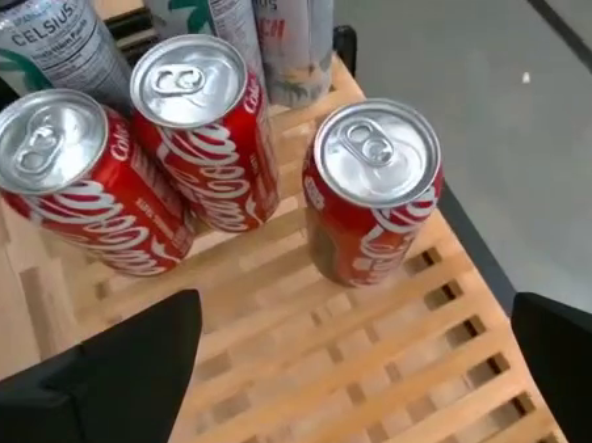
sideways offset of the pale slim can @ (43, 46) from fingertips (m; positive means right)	-0.13
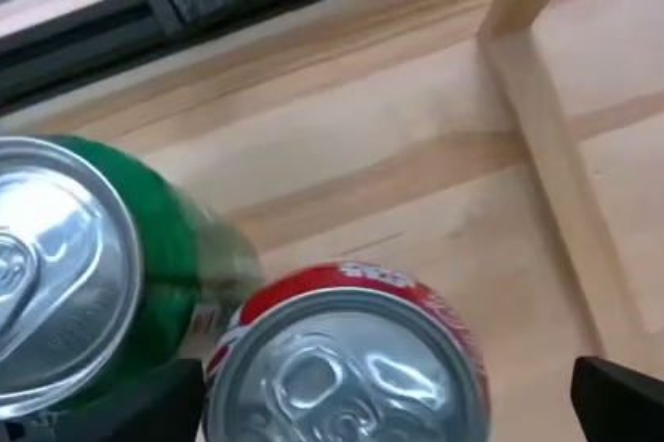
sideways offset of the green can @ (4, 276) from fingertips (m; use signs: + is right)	-0.08
